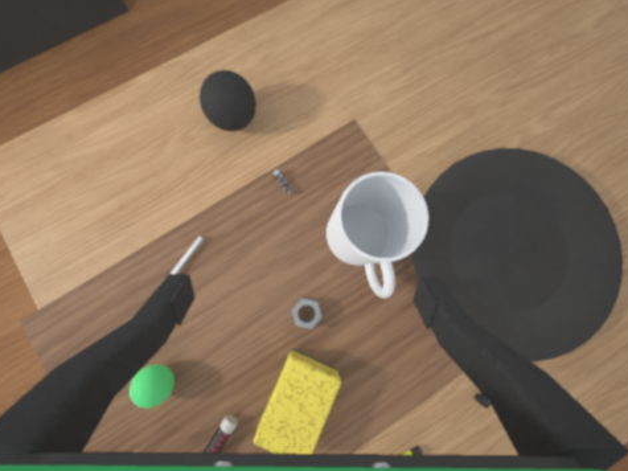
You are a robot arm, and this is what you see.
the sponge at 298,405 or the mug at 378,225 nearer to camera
sponge
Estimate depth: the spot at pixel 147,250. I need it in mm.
332
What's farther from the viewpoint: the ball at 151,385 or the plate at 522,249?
plate
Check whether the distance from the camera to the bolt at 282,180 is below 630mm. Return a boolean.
true
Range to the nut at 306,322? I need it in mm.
317
